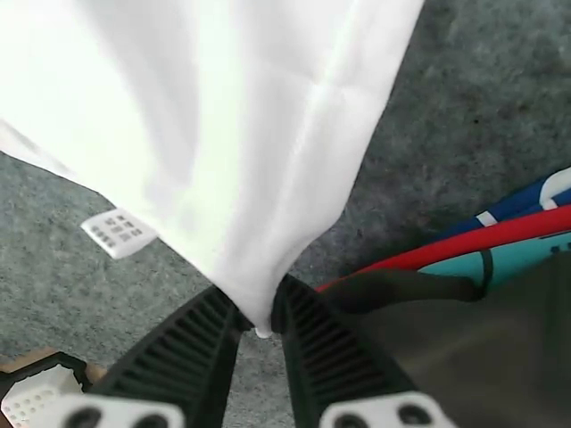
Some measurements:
* **the surface at x=168, y=327/the surface at x=28, y=104 farther from lens:** the surface at x=28, y=104
* **viewer distance to the surface at x=434, y=186:** 165mm
* **lens-to-surface at x=282, y=193 distance:** 132mm
* **relative depth the surface at x=454, y=295 wrt the surface at x=280, y=293:** 25mm
* **depth at the surface at x=150, y=313:** 225mm
* **3D dist the surface at x=280, y=293 to the surface at x=28, y=104:** 119mm
